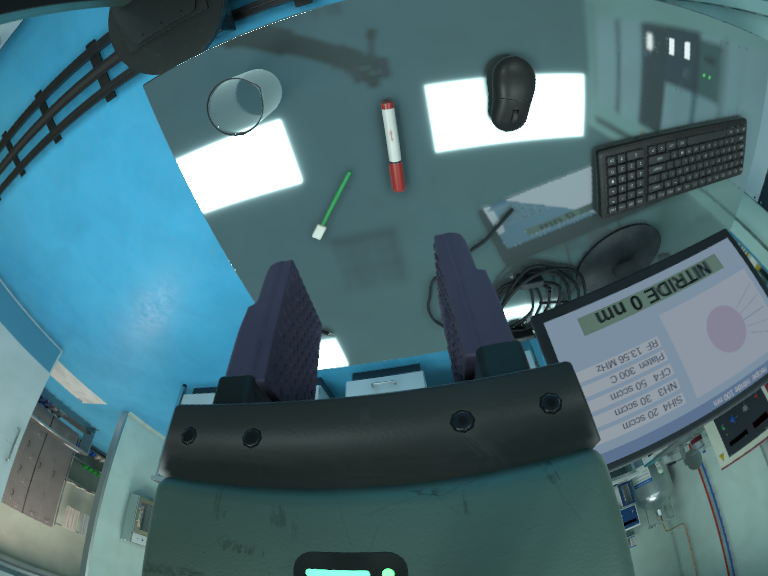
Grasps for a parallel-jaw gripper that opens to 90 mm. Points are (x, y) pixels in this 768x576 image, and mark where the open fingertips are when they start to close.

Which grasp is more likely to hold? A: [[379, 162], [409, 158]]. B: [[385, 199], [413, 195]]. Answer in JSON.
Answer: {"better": "A", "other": "misses"}

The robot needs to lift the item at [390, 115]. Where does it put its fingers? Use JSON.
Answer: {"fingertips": [[379, 147], [407, 144]]}

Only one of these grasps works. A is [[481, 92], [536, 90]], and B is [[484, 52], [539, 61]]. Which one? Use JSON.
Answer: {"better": "A", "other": "slips"}

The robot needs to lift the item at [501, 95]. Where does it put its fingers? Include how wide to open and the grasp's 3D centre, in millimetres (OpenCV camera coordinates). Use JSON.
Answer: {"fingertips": [[480, 92], [537, 90]], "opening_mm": 86, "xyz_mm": [172, -269, 388]}

